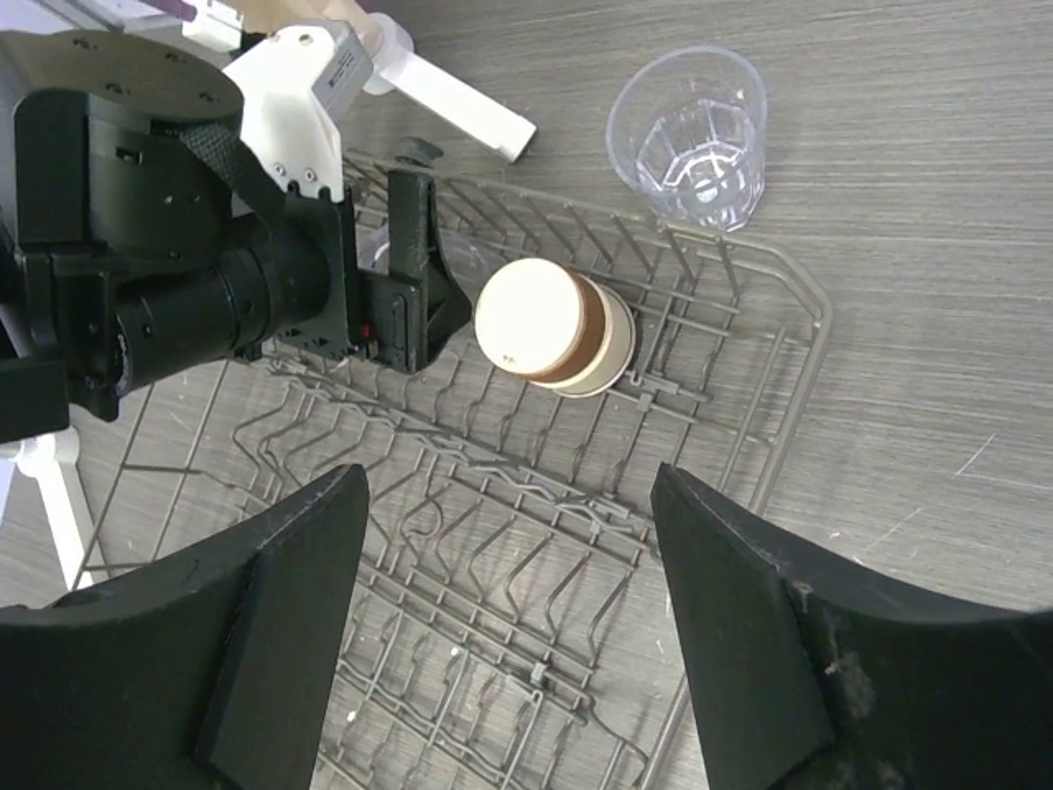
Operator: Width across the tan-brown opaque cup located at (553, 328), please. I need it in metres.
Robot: 0.063 metres.
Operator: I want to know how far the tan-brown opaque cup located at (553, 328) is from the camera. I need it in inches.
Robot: 13.7 inches.
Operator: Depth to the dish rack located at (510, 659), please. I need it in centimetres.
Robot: 43.2 centimetres.
